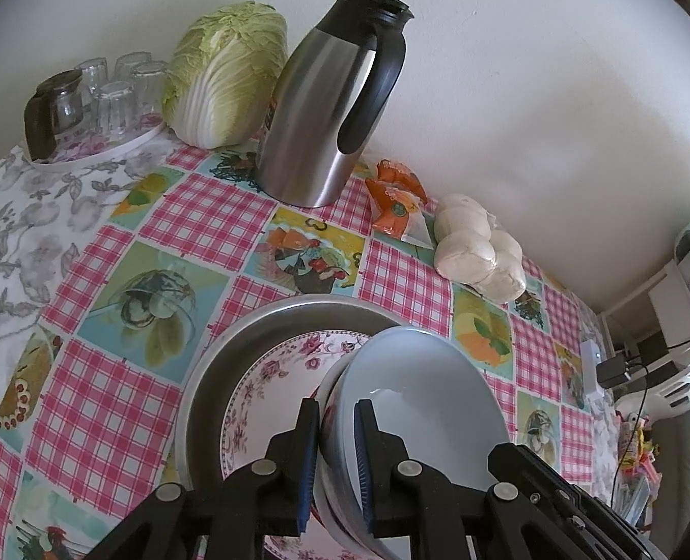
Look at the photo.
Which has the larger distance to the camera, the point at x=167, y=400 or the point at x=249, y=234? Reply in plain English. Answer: Between the point at x=167, y=400 and the point at x=249, y=234, the object deeper in the scene is the point at x=249, y=234.
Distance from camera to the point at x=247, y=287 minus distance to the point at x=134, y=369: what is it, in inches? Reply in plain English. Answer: The offset in depth of the point at x=247, y=287 relative to the point at x=134, y=369 is 3.4 inches.
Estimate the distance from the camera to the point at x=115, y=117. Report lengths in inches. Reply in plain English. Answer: Seen from the camera, the point at x=115, y=117 lies at a depth of 11.8 inches.
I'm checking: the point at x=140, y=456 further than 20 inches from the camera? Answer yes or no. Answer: no
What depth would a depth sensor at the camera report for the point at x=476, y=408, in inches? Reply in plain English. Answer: From the look of it, the point at x=476, y=408 is 5.8 inches from the camera.
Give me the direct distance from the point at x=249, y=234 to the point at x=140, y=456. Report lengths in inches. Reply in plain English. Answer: The point at x=249, y=234 and the point at x=140, y=456 sit about 9.6 inches from each other.
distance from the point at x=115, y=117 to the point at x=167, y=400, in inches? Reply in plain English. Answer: The real-world distance between the point at x=115, y=117 and the point at x=167, y=400 is approximately 14.9 inches.
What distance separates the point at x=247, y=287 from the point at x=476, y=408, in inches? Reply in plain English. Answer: Between the point at x=247, y=287 and the point at x=476, y=408, the distance is 9.0 inches.
